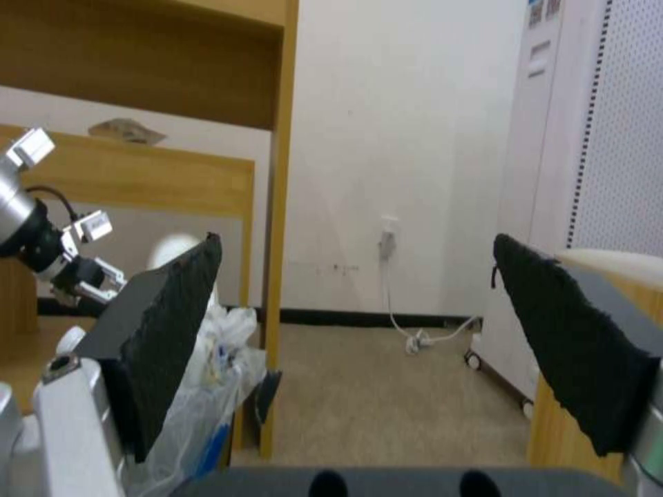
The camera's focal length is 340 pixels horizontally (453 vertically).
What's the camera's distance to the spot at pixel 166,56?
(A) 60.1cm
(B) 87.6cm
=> B
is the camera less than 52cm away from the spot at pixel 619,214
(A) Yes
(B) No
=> B
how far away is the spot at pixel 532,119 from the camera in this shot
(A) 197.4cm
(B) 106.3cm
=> B
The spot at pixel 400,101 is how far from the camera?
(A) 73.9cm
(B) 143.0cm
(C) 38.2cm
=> B
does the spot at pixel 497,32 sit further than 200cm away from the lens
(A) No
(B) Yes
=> A
